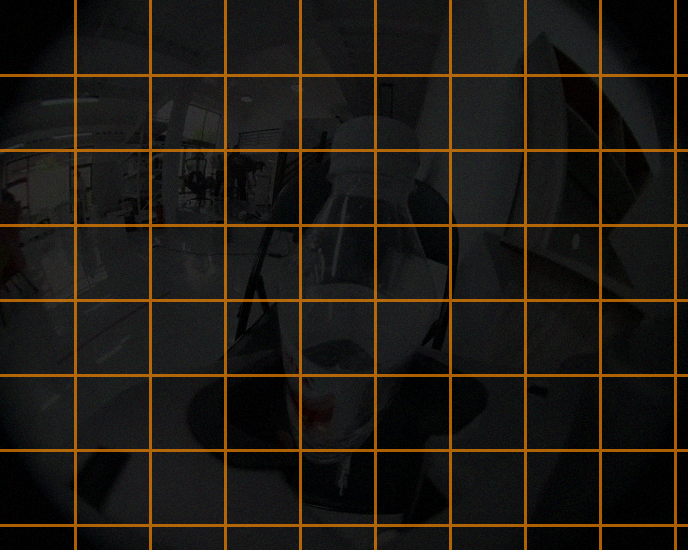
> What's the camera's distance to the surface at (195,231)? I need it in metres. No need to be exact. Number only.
1.8
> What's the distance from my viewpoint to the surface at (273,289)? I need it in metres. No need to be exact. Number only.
1.2
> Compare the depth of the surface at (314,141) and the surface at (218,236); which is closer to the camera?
surface at (218,236)
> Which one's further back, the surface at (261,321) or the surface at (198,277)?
surface at (198,277)
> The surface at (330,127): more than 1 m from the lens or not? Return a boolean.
True
